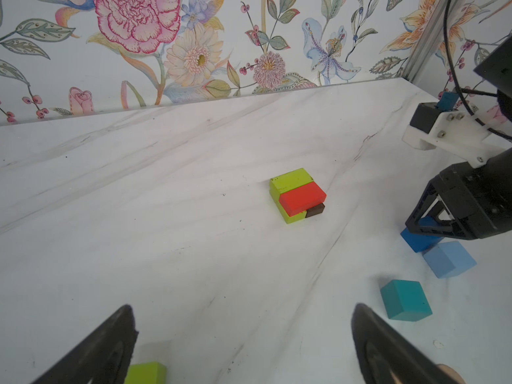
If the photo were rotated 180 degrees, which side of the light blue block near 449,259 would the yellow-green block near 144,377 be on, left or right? Right.
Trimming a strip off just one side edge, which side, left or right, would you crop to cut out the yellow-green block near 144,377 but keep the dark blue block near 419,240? Left.
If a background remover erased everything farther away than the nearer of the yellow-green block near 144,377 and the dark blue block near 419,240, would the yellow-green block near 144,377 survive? Yes.
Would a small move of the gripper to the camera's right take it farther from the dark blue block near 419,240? No.
